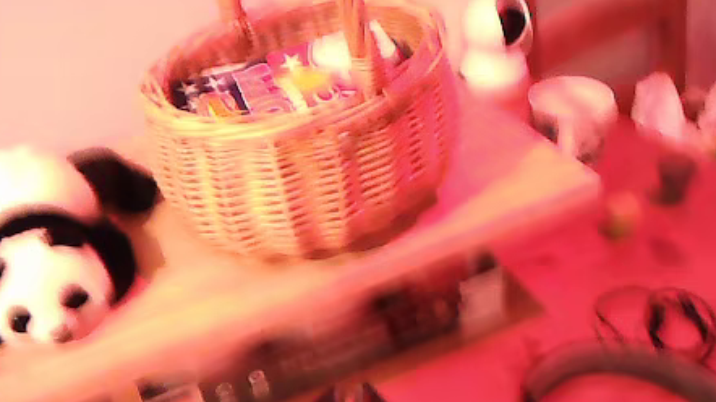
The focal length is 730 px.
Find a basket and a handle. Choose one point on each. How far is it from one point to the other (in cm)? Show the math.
Basket: pixel (297, 183), depth: about 44.0 cm
Handle: pixel (368, 65), depth: about 41.9 cm
Offset across the image: about 7.8 cm
Depth offset = 44.0 - 41.9 = 2.1 cm
Distance = sqrt(offset across the image^2 + depth offset^2) = sqrt(7.8^2 + 2.1^2) = 8.1 cm
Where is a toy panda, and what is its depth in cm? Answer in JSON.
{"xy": [51, 265], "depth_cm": 45.0}
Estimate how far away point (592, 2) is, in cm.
106.5
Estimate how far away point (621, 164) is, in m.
0.80
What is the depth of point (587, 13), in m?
1.06
